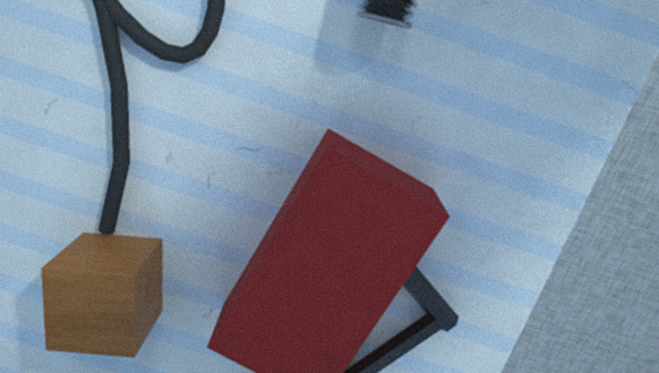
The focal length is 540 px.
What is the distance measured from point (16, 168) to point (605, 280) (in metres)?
0.931

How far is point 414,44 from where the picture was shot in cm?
19.5

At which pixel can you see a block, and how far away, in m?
(327,268), 0.188 m

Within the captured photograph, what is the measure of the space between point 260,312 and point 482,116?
0.109 meters

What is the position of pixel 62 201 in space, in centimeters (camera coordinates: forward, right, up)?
(21.4, -10.8, -0.6)

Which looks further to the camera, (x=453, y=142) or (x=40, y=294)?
(x=40, y=294)

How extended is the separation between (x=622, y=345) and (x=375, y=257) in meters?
0.941

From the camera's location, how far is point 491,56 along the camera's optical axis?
0.643 feet

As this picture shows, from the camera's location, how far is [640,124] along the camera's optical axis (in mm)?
838

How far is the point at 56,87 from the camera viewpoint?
200mm

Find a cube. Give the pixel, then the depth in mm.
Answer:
(103, 294), 190 mm

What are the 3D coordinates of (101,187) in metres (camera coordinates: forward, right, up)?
(0.212, -0.091, 0.000)

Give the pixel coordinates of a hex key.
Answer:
(393, 346)

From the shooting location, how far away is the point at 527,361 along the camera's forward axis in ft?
3.164

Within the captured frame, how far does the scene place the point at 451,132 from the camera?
8.06 inches

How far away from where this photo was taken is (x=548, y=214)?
0.703 ft

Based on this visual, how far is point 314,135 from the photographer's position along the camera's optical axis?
20.5 centimetres

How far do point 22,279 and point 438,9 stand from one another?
0.657ft
